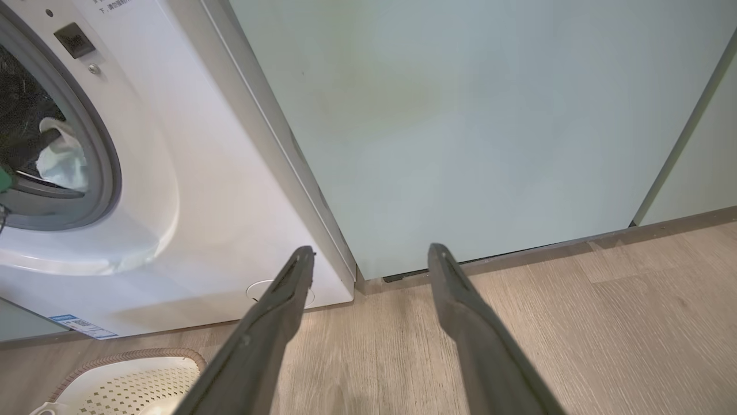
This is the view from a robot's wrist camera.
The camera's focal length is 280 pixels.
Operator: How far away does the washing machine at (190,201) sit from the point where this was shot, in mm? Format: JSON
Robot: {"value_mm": 312}
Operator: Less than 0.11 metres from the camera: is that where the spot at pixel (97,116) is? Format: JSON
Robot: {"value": false}
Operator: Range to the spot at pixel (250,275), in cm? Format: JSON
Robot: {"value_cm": 42.5}
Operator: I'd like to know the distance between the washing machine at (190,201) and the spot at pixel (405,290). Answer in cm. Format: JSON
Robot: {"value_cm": 38.0}
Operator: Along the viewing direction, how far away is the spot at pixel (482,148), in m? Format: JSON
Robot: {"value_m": 0.297}
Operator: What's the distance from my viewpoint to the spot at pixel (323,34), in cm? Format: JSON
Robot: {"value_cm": 21.2}
